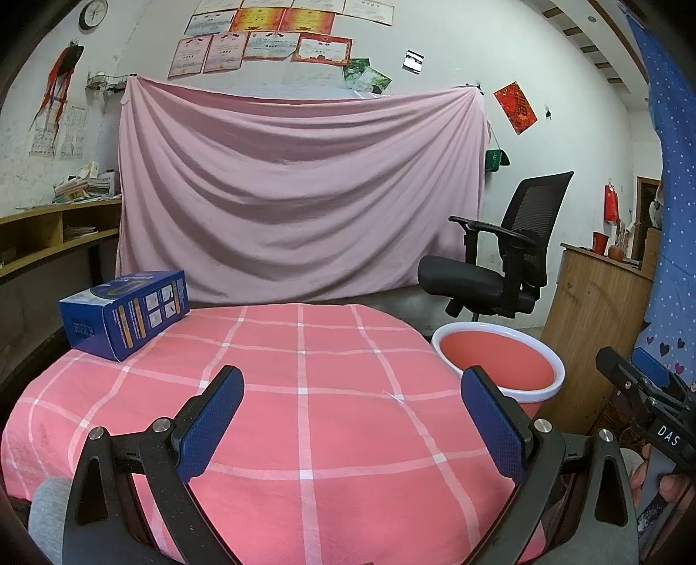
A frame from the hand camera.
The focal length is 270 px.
Q: How distant is the blue cardboard box near [124, 313] from the pink sheet near [300, 196]?
Options: 22.2 centimeters | 45.6 centimeters | 10.8 centimeters | 93.5 centimeters
A: 93.5 centimeters
Q: What's the depth to the pink sheet near [300, 196]?
Options: 31.3 centimeters | 106.2 centimeters | 17.0 centimeters | 57.6 centimeters
A: 106.2 centimeters
Q: Please estimate how far point [153, 354] lies from point [539, 381].
Options: 29.4 centimeters | 13.7 centimeters | 63.2 centimeters
A: 63.2 centimeters
Q: How far into the scene is point [216, 297], counting from the camera?
Options: 108.7 centimeters | 185.9 centimeters
A: 108.7 centimeters
Q: How much distance separates the camera from the blue cardboard box near [124, 313]?
Options: 13.1 centimeters | 23.8 centimeters
A: 23.8 centimeters
Q: Point [247, 284] — depth?
Options: 55.1 centimeters | 112.4 centimeters | 27.0 centimeters
A: 112.4 centimeters
Q: If you stretched a string from point [234, 282] straight to point [247, 284], how long would it be?
Options: 1.2 centimeters | 5.9 centimeters | 2.7 centimeters
A: 5.9 centimeters
Q: Point [539, 381]: more than 20 centimeters from the lens or not?
Options: Yes | No
A: Yes
